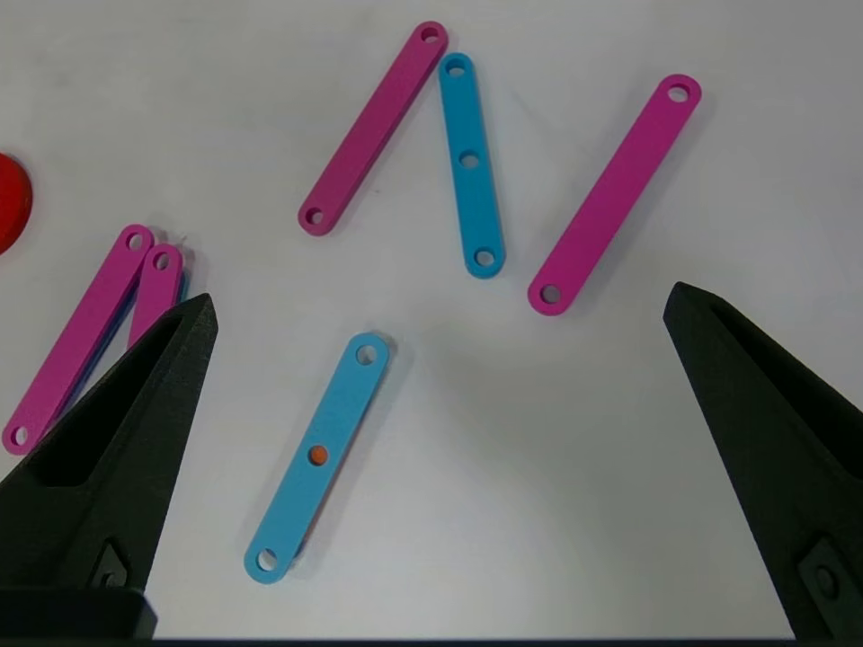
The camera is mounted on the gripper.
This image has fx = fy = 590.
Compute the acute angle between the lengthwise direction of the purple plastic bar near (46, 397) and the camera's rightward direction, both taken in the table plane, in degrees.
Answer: 62 deg
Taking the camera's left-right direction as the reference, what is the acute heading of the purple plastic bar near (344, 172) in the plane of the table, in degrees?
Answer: 59 deg
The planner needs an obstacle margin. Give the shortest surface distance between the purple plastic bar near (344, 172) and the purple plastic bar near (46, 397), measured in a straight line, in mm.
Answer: 77 mm
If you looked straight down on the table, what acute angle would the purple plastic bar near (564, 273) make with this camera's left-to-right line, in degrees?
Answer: 57 deg
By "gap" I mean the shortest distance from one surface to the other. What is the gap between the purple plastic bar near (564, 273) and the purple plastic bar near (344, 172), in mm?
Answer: 97 mm
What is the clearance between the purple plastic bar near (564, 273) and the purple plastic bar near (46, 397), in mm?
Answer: 189 mm
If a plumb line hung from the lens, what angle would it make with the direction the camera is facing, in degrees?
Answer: 13 deg
